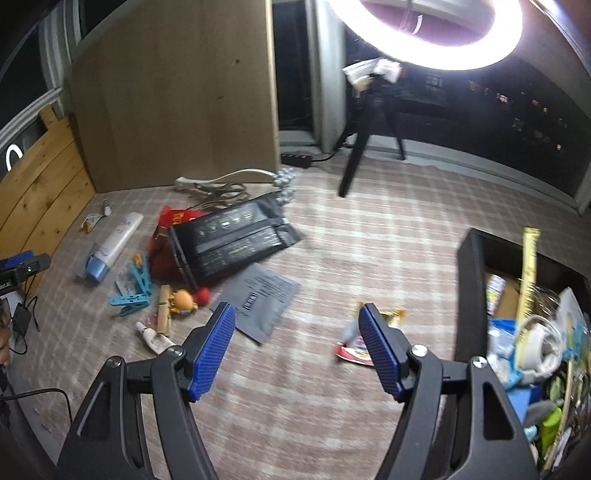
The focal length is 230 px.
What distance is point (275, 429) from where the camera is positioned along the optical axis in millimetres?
150

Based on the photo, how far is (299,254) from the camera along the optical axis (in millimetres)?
268

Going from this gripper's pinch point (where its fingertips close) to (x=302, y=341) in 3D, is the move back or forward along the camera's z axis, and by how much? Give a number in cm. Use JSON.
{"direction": "forward", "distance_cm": 7.4}

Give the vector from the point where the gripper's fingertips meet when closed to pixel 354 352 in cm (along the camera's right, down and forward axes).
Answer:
(5.2, 6.2, 6.1)

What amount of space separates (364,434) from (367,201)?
0.293 metres

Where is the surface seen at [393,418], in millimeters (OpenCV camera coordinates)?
(86, 153, 145)

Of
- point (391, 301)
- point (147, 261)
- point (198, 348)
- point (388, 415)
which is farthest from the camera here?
point (147, 261)

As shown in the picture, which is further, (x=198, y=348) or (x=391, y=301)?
(x=391, y=301)

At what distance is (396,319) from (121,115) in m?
0.581

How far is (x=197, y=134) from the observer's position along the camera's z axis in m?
0.321

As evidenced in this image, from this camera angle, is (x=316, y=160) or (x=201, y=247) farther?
(x=316, y=160)

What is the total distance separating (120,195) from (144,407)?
469mm

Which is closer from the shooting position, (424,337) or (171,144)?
(424,337)

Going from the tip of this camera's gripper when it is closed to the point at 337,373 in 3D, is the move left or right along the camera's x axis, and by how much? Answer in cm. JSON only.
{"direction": "right", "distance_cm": 3.6}

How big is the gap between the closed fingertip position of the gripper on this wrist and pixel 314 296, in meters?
0.106

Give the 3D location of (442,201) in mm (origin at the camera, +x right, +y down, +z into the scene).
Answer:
(237, -74, 310)

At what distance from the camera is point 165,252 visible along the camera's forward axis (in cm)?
24.5

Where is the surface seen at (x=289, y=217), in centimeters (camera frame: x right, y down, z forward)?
(-0.9, -4.0, 30.9)

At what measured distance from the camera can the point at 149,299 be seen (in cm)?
24.0

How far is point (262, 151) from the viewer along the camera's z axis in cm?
32.8

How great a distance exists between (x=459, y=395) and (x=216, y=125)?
1.317 feet

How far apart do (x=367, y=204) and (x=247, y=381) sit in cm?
27.3

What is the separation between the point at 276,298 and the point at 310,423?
0.131 metres

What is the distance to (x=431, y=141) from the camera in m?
0.391

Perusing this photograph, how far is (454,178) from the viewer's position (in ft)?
1.150

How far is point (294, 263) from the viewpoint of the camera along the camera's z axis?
0.855 ft

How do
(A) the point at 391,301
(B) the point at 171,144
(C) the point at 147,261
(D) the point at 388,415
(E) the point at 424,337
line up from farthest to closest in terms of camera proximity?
(B) the point at 171,144 → (C) the point at 147,261 → (A) the point at 391,301 → (E) the point at 424,337 → (D) the point at 388,415
